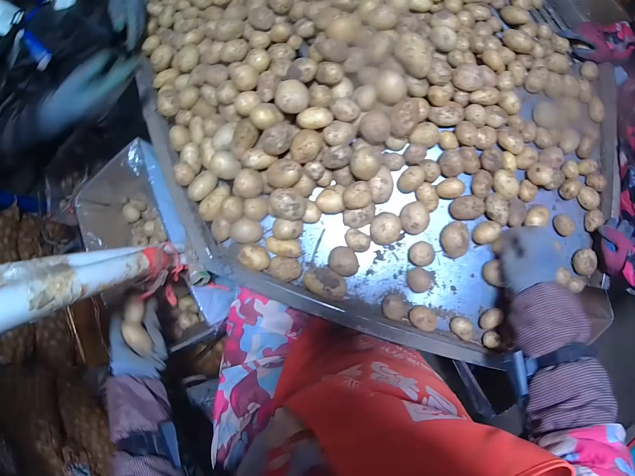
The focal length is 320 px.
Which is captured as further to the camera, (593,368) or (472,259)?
(472,259)

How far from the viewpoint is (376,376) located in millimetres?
364

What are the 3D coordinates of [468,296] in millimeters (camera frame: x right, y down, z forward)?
(269, 111, 524)

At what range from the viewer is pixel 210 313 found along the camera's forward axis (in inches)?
21.38

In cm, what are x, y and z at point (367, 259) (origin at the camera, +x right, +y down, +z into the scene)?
(8.4, 3.7, 53.4)

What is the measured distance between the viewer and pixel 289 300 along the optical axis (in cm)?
50.4

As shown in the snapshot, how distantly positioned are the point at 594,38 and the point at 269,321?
92.3 centimetres

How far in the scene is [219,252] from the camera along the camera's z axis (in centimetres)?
54.8

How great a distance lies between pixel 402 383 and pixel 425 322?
0.537ft

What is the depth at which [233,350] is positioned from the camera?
544 mm

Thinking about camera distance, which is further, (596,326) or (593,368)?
(596,326)

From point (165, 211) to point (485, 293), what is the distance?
61.1cm

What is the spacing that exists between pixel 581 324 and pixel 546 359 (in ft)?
0.240

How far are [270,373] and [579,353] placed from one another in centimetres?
45.6

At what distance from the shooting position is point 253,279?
0.507 metres

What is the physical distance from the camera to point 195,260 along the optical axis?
0.509 metres

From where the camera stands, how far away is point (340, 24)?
0.438m

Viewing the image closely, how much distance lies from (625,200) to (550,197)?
0.581 feet

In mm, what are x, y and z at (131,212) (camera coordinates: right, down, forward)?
(-506, -59, 743)

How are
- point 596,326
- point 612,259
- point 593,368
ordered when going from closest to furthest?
1. point 593,368
2. point 612,259
3. point 596,326

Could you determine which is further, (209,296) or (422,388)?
(209,296)

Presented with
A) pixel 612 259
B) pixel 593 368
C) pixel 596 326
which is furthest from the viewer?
pixel 596 326

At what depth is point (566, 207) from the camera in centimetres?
49.7
